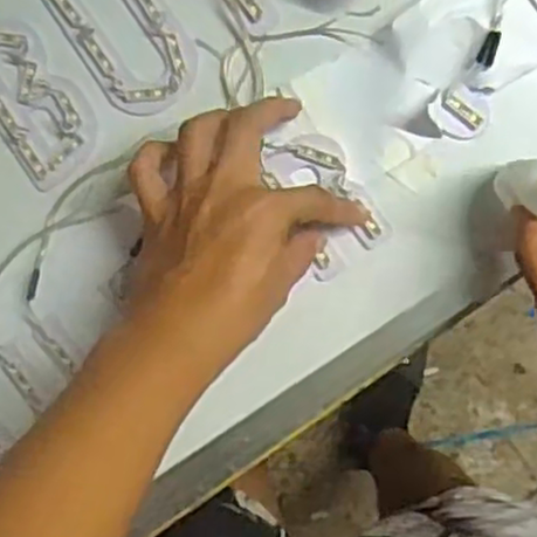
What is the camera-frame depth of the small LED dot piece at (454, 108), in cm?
49.8
